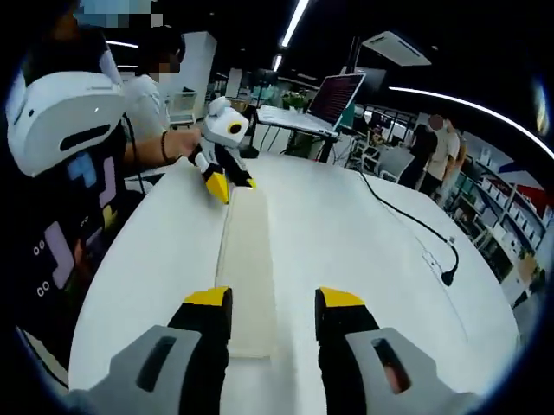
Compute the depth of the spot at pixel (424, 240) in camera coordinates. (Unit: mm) approx. 354 millimetres
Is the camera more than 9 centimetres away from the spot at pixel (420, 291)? yes
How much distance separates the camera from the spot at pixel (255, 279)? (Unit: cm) approx. 16.8 centimetres
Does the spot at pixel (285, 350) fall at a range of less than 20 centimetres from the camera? yes
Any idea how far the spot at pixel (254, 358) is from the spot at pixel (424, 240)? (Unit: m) approx. 0.474 metres
